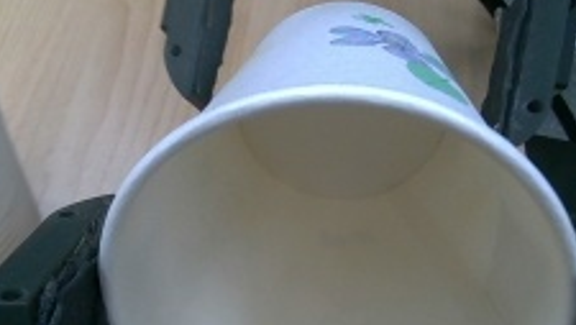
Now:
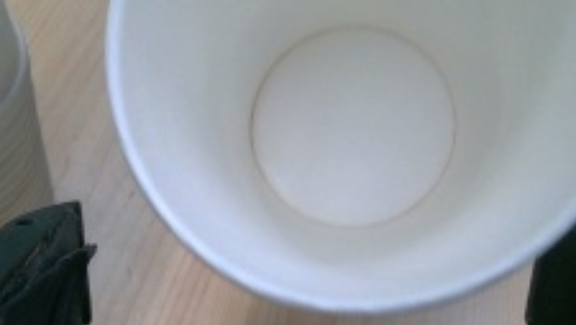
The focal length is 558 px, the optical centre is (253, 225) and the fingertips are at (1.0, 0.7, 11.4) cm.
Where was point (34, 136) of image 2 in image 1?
[10, 158]
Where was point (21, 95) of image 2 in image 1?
out of view
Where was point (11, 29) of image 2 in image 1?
out of view
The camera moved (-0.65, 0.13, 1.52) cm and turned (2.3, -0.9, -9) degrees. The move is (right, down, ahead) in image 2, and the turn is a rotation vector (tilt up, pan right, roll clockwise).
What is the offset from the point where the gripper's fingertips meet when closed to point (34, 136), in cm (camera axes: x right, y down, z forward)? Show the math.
In image 1: (10, 158)
Lens distortion: small
Corrected for the turn = (10, 158) rotated by (-2.3, 0.9, 9) degrees = (33, 145)
Parallax in y = 145 − 136 = 9 px, too small to triangulate
Depth ≈ 18.6 cm
Right of the camera = (x − centre x) × depth ÷ focal length = (34 − 253) × 18.6 ÷ 558 = -7.3 cm
Down from the camera = (y − centre y) × depth ÷ focal length = (136 − 225) × 18.6 ÷ 558 = -3.0 cm
From the fingertips = (right, down, depth) − fingertips = (-7.3, -3.0, 18.6) − (1.0, 0.7, 11.4) = (-8.3, -3.7, 7.2) cm
Would closing now pinch that exact spot? no
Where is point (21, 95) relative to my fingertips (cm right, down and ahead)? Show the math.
In image 1: out of view, so can't triangulate
Depth ≈ 16.5 cm
Right of the camera = (x − centre x) × depth ÷ focal length = (21 − 253) × 16.5 ÷ 558 = -6.9 cm
Down from the camera = (y − centre y) × depth ÷ focal length = (95 − 225) × 16.5 ÷ 558 = -3.8 cm
From the fingertips = (right, down, depth) − fingertips = (-6.9, -3.8, 16.5) − (1.0, 0.7, 11.4) = (-7.9, -4.5, 5.1) cm
Would closing now pinch that exact spot? no
